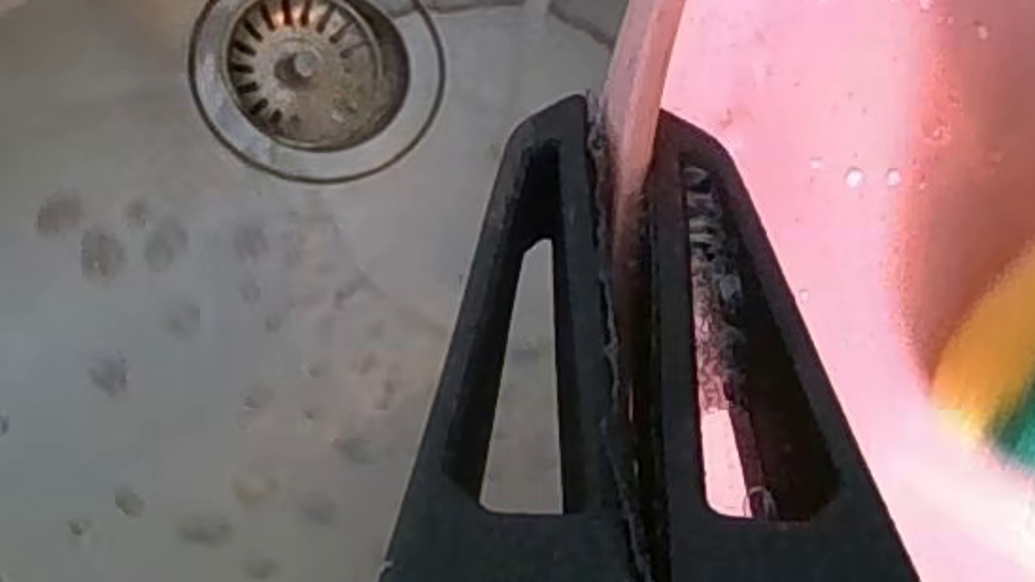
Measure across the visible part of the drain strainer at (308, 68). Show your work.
Actual size ≈ 11.5 cm
Endpoints: (193, 68), (441, 68)
Apparent size = 441 - 193 = 248 px
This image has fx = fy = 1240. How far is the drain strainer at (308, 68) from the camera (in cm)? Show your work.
Depth = focal length · actual size / apparent size = 1240 · 11.5 / 248 = 57.5 cm
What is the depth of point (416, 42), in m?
0.593
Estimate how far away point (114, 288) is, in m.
0.530
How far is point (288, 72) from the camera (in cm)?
57.8
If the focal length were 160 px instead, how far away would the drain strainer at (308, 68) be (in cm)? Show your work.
Depth = focal length · actual size / apparent size = 160 · 11.5 / 248 = 7.4 cm
